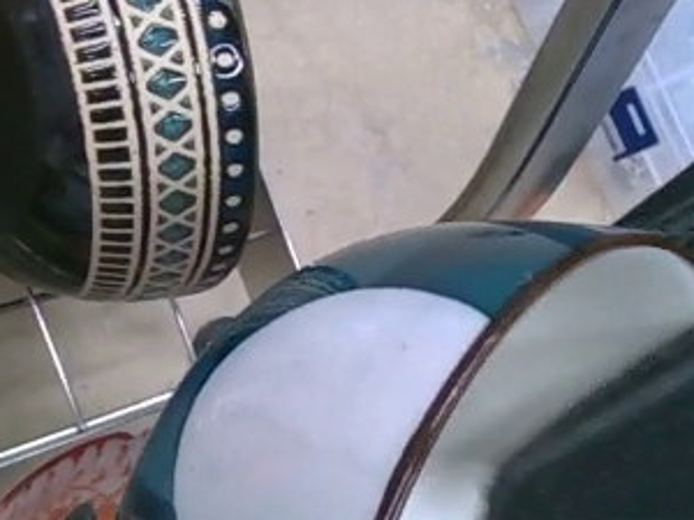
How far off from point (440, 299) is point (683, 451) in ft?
0.161

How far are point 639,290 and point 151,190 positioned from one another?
9.7 cm

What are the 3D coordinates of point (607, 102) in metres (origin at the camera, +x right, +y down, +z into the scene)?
(0.049, -0.030, 0.196)

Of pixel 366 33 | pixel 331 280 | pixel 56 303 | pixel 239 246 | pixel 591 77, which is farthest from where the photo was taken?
pixel 366 33

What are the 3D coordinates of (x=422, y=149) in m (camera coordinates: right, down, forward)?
(0.029, -0.043, 0.405)

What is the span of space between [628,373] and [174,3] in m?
0.105

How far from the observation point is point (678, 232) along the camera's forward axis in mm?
174

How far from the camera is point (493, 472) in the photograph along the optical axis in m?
0.145

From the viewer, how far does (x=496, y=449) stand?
145 mm

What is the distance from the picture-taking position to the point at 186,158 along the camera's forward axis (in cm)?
19.4

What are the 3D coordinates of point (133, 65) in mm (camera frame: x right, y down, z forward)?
(-40, -36, 185)

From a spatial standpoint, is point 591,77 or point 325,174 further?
point 325,174

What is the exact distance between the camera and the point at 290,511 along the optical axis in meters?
0.113

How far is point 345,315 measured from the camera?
0.126 meters

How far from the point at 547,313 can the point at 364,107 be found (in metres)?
0.268

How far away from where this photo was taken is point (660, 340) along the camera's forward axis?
0.148 m

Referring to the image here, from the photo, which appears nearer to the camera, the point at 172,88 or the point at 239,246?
the point at 172,88

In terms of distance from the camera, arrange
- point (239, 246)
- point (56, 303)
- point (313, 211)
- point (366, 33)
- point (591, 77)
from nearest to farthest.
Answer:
point (591, 77), point (239, 246), point (56, 303), point (313, 211), point (366, 33)

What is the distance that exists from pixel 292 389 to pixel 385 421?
0.013 meters

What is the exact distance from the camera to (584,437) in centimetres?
14.3

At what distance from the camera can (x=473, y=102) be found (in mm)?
427

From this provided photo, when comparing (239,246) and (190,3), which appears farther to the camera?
(239,246)

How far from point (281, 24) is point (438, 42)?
0.248 ft
